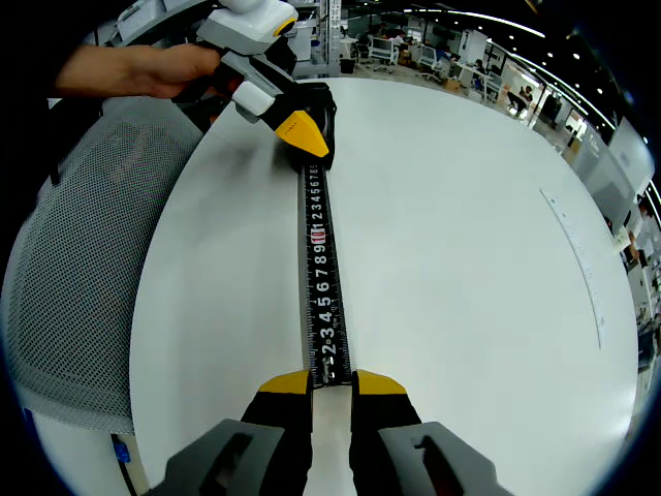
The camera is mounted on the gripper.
What's the grasp width for the tape measure near x=324, y=310? 1 inch.
Give me the range from the camera to the tape measure near x=324, y=310. 5 inches.
